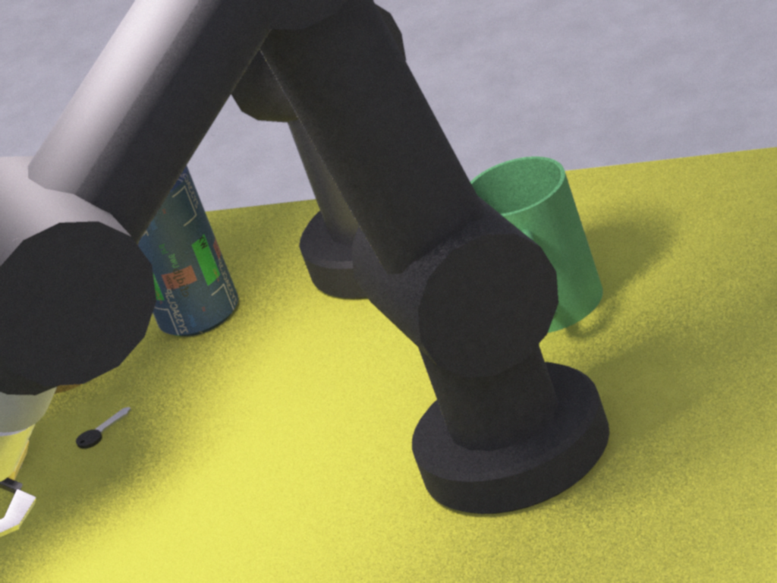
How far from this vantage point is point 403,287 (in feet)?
6.568

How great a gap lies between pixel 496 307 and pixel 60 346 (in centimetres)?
36.0

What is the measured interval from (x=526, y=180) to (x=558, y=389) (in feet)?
0.693

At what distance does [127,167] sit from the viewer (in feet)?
5.853

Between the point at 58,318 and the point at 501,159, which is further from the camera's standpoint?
the point at 501,159

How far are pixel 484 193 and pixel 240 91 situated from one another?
0.205m

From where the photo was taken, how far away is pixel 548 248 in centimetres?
220.9

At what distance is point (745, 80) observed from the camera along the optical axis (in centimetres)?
377.4

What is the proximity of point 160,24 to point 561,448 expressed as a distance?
1.413ft

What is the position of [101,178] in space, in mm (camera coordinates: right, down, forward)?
(-165, -65, 1777)

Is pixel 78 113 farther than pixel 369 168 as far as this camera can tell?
No

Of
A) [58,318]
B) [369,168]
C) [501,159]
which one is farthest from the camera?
[501,159]

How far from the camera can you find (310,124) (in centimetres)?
194.9

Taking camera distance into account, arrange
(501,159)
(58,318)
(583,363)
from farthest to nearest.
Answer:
(501,159) → (583,363) → (58,318)

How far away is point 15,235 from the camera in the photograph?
172.7 cm

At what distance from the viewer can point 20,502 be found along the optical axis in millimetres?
2038

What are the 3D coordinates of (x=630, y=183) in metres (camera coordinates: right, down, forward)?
(0.186, -0.083, 2.386)

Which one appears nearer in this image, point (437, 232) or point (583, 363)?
point (437, 232)

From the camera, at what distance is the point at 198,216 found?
2356 millimetres

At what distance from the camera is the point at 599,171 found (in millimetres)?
2416

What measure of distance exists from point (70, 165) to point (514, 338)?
0.373 m

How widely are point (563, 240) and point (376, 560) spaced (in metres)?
0.291

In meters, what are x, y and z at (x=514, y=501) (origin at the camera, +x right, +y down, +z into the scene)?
(0.084, 0.140, 2.062)
